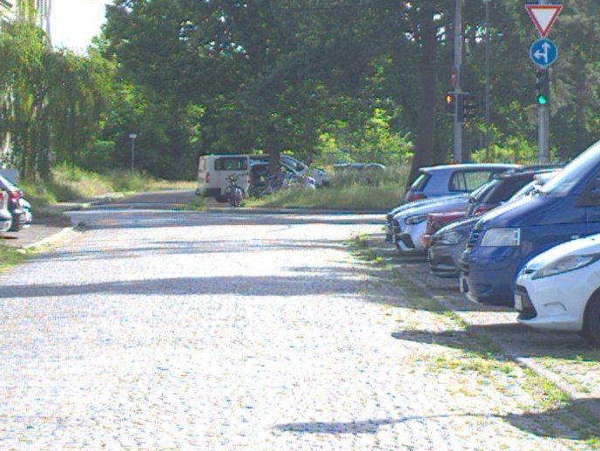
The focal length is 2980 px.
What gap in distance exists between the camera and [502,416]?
1791 centimetres

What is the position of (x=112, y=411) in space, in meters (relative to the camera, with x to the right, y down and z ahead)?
(-1.09, 1.07, 17.44)

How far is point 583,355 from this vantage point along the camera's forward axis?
938 inches

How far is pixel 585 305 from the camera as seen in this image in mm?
25314

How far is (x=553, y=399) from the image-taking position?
20.0 metres

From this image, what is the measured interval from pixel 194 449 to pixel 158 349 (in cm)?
803

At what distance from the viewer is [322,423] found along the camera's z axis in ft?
55.2

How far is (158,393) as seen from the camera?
1848cm

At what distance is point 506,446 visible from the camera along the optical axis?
1585 cm

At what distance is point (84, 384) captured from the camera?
1945 cm

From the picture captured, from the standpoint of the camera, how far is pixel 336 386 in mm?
19478

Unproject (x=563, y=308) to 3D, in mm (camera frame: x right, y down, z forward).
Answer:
(2253, 705, 25428)

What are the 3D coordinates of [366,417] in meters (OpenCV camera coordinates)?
(0.38, 1.10, 17.20)
